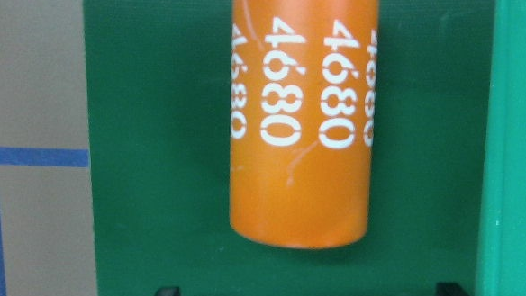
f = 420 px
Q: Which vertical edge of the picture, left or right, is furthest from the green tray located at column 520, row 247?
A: left
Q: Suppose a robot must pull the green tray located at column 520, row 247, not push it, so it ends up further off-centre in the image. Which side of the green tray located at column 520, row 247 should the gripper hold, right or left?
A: right
